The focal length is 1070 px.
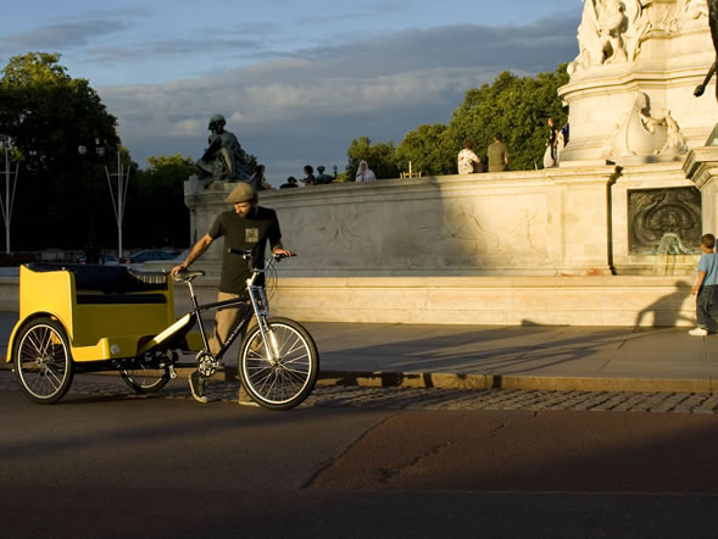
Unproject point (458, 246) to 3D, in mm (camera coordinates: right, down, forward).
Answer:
(2104, -475, 22514)

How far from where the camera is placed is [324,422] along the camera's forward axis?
818cm

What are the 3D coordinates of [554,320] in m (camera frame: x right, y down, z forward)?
(2.88, 0.75, 15.81)

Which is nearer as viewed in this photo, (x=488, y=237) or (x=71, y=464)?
(x=71, y=464)

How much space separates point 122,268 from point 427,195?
13.6 meters

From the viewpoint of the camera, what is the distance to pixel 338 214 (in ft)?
79.2

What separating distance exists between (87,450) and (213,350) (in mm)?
2205

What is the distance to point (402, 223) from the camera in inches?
914

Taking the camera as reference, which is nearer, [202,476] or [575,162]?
[202,476]

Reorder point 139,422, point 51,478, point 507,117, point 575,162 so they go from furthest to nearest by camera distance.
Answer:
point 507,117 > point 575,162 > point 139,422 > point 51,478

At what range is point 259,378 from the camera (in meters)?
8.80

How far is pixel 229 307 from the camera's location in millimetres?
9174

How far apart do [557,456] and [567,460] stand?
5.0 inches

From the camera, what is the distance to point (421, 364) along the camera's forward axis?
38.0 ft

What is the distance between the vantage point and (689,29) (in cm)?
2283

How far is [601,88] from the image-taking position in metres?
23.5

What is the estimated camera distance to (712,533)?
190 inches

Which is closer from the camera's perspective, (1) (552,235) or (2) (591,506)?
(2) (591,506)

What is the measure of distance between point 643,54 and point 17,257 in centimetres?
4883

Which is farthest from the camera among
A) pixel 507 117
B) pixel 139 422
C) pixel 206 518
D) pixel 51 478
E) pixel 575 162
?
pixel 507 117

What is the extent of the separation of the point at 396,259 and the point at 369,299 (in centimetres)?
650

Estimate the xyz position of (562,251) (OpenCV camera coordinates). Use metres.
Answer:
(3.99, -0.35, 21.01)

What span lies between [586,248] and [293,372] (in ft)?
42.5
